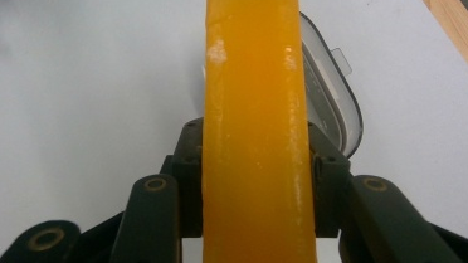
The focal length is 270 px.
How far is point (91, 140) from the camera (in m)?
0.23
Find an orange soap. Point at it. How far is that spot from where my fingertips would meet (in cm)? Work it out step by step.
Where the fingertips would meet: at (246, 140), depth ~ 11.2 cm
Orange soap: at (259, 239), depth ~ 7.2 cm
Ahead = object depth - fingertip depth = 7.2 - 11.2 = -4.0 cm
Right of the fingertips ~ 0.0 cm
Down from the fingertips ~ 2.4 cm
Total distance = sqrt(ahead**2 + right**2 + down**2) = sqrt((-4.0)**2 + 0.0**2 + 2.4**2) = 4.7 cm
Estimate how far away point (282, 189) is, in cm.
7.4
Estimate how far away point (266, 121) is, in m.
0.08
